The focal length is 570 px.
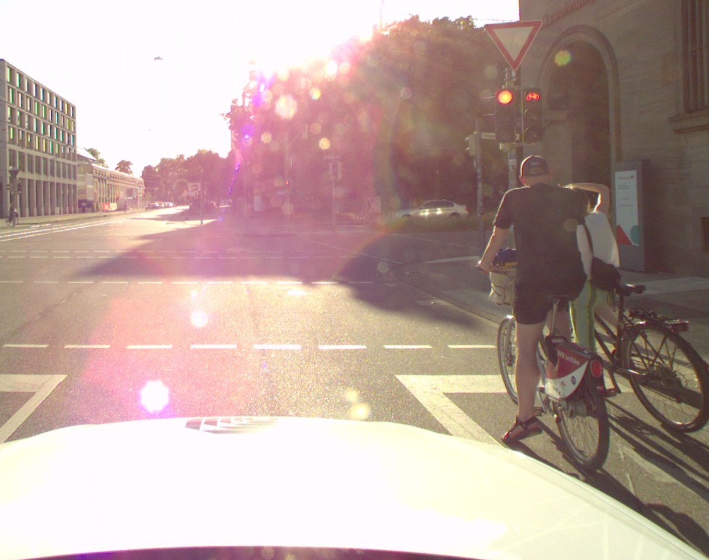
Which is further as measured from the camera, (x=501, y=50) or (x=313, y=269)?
(x=313, y=269)

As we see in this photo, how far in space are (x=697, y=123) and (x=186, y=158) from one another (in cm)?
6978

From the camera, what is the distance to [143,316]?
24.9 ft

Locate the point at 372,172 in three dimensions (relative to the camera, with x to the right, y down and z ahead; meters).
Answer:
(1.03, -8.61, 46.94)

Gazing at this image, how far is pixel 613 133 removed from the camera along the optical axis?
12.2 meters

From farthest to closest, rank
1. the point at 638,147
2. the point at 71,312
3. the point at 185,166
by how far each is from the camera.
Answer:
the point at 185,166 → the point at 638,147 → the point at 71,312

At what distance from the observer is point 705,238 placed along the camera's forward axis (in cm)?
1055

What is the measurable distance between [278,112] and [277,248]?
33295 mm

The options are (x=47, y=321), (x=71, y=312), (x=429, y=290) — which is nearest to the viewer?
(x=47, y=321)

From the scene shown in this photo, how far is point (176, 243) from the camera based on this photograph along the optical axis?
20261 mm

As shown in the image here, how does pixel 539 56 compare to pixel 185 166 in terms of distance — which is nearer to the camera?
pixel 539 56

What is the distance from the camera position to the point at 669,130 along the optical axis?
1093cm

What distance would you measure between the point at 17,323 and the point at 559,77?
1286 centimetres

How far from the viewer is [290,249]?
1850 cm

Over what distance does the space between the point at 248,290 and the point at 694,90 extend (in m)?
7.95

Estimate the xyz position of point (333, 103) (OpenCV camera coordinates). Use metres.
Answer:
(-2.08, -14.85, 48.40)

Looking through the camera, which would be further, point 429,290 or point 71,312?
point 429,290

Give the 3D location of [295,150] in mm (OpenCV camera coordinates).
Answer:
(-4996, -10258, 45418)

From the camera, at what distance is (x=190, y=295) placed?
9465mm

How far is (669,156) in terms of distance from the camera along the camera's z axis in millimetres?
10948

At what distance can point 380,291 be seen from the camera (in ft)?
34.7

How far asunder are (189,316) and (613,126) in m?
9.07

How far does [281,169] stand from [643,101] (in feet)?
117
